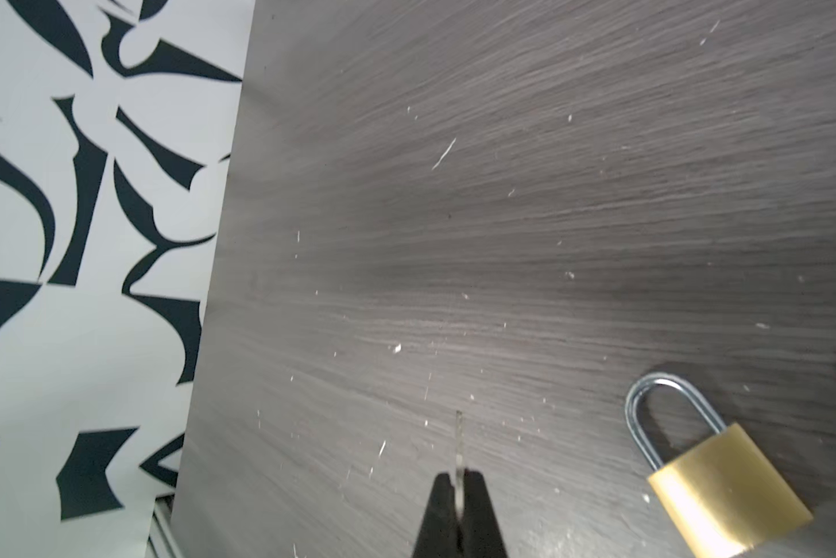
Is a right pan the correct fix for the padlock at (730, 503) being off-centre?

Yes.

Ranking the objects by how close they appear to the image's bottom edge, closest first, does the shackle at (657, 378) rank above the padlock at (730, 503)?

No.

